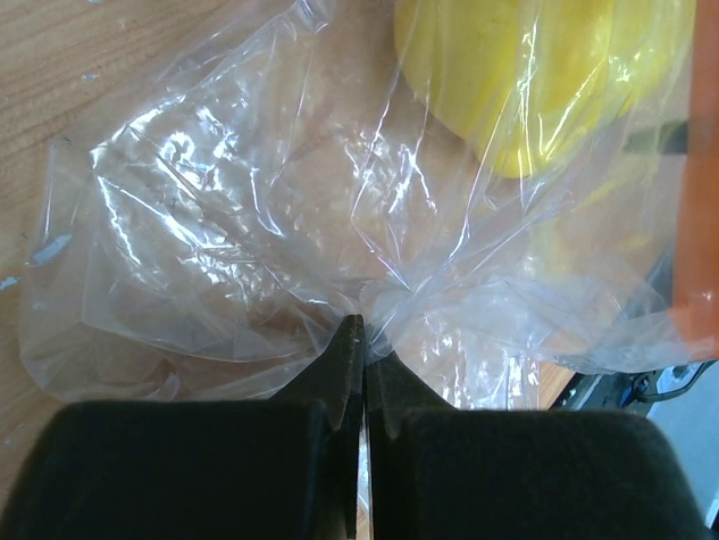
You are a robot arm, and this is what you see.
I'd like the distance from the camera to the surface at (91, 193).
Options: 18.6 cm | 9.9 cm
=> 9.9 cm
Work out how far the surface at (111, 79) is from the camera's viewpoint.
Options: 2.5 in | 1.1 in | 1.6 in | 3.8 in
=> 3.8 in
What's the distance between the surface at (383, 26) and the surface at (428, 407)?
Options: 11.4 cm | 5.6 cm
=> 11.4 cm
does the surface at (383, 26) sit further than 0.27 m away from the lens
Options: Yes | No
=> No
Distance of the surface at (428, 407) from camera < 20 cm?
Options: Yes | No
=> Yes
